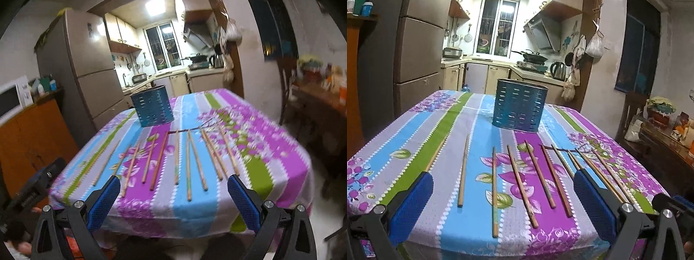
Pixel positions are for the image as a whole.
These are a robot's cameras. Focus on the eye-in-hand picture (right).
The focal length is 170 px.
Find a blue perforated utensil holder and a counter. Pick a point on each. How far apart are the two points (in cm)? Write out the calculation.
Blue perforated utensil holder: at (519, 105), depth ≈ 48.9 cm
Counter: at (472, 222), depth ≈ 20.3 cm
Gap in the image plane ≈ 21.2 cm
Depth gap = 48.9 − 20.3 = 28.6 cm
Total distance = √(gap in the image plane² + depth gap²) = √(21.2² + 28.6²) = 35.6 cm
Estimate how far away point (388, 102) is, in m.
0.761
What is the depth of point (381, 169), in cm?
25.1
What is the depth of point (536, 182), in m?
0.305
